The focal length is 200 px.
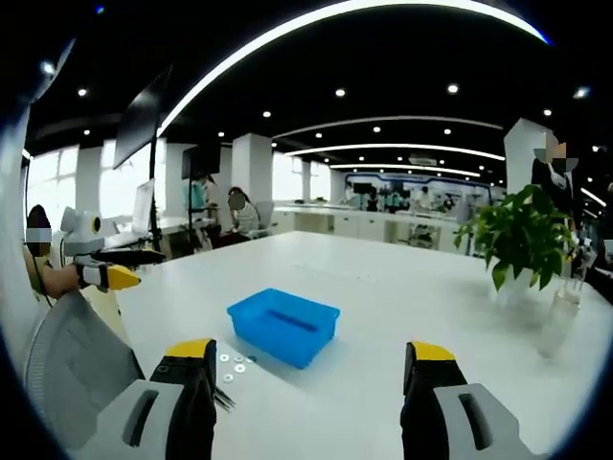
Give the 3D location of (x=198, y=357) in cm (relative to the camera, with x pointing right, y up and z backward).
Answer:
(-7.4, -7.5, -10.6)

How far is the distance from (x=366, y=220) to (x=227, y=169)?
11.765ft

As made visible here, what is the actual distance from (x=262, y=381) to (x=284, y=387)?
0.107 ft

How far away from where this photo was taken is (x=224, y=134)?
12.333 feet

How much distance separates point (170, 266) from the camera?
2.106 feet

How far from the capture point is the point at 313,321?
1.180 ft

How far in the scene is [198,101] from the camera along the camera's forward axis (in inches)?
89.49

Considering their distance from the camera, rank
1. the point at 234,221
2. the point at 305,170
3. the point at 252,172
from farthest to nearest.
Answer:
the point at 305,170
the point at 252,172
the point at 234,221

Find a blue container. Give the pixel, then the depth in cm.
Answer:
[283,323], 37.1 cm

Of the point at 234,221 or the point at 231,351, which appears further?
the point at 234,221

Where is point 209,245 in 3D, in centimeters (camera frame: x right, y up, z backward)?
(-125.7, 0.2, -233.7)

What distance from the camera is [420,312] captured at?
395mm

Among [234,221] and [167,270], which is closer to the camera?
[167,270]

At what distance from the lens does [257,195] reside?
4062 millimetres

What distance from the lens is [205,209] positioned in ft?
5.824

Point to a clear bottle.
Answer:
(557, 315)

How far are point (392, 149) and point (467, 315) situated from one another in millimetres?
5317

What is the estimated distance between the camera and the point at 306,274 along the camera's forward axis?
25.01 inches

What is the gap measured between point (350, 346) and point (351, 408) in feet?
0.425

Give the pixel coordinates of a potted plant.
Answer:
(523, 234)
